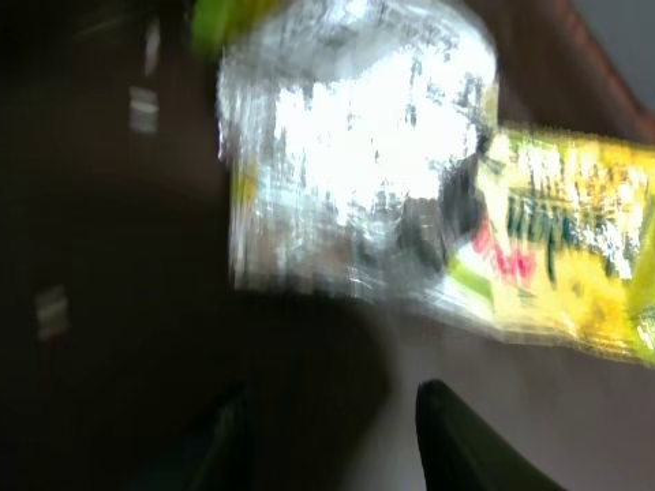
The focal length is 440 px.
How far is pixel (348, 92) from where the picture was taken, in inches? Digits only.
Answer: 4.1
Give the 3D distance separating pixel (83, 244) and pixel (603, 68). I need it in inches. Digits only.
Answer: 6.3
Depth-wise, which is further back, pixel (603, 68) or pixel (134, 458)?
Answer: pixel (603, 68)
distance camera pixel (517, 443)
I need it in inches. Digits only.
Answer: 4.4
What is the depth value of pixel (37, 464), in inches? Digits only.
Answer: 3.5
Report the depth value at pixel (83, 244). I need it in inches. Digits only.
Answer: 3.8
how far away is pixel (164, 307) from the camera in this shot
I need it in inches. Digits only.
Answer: 3.9
